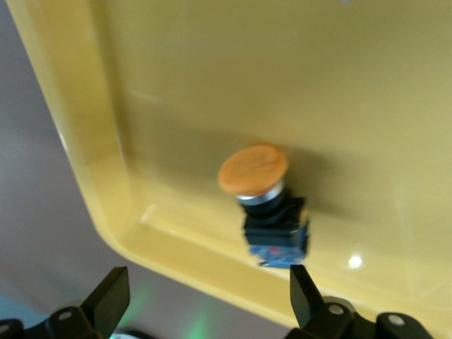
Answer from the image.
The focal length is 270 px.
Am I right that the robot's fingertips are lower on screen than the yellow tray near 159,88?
yes
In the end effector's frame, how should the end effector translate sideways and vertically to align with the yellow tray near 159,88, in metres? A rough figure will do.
left by 0.03, then up by 0.11
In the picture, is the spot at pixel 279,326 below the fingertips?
yes
